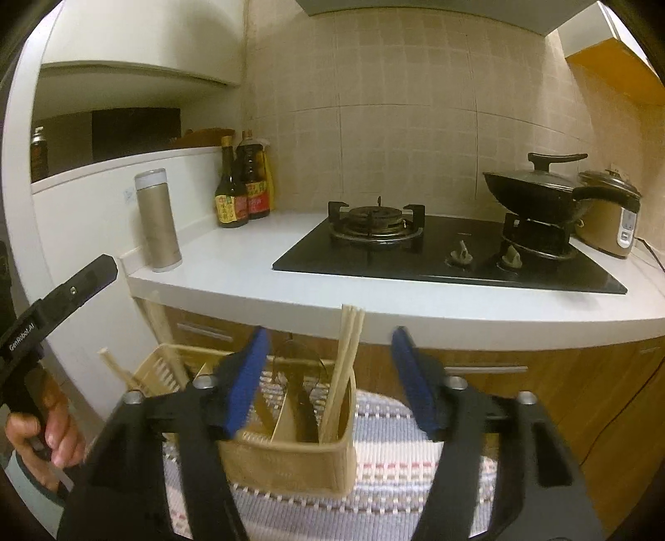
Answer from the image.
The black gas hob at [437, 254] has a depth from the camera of 43.2 centimeters.
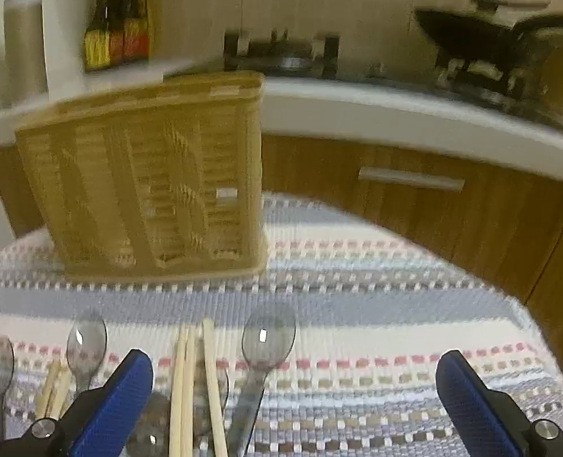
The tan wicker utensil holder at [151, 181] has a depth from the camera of 22.0 centimeters.
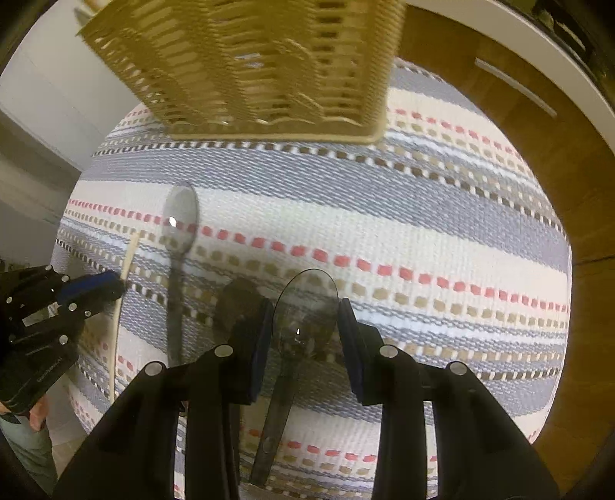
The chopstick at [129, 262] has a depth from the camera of 15.3 centimeters.
